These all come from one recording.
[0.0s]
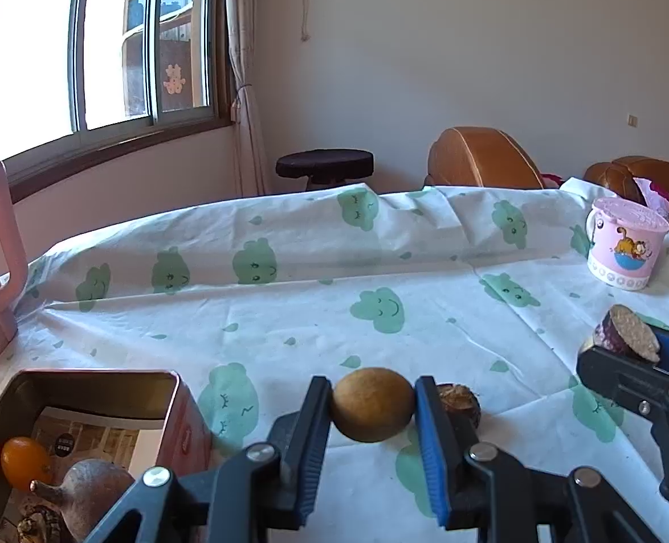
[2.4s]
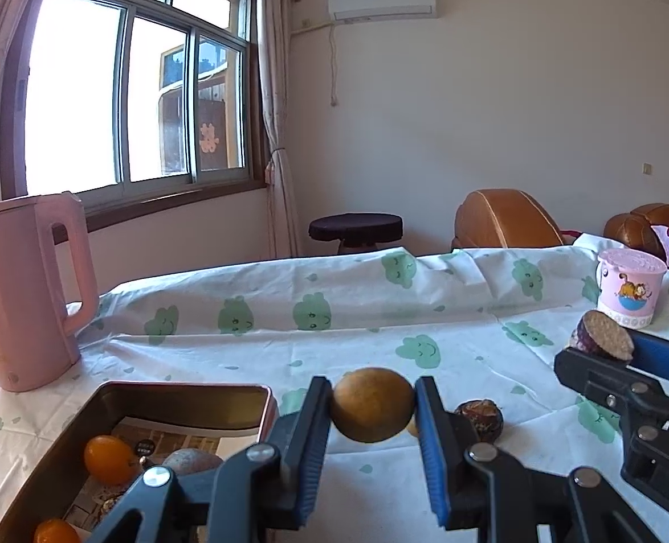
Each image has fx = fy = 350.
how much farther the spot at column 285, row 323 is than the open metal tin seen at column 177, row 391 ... 17 centimetres
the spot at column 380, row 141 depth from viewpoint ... 240 centimetres
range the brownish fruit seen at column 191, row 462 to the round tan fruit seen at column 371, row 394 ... 12 centimetres
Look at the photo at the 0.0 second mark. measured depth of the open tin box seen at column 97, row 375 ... 16 centimetres
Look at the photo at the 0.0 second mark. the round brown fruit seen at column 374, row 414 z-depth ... 10 centimetres
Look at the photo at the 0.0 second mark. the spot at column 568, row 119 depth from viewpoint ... 193 centimetres
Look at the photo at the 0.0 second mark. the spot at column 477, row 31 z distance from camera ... 182 centimetres
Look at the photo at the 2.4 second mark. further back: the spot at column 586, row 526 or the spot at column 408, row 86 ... the spot at column 408, row 86
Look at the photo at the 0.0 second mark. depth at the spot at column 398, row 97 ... 215 centimetres
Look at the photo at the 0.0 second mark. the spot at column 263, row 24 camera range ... 204 centimetres
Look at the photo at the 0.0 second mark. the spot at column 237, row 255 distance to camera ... 34 centimetres
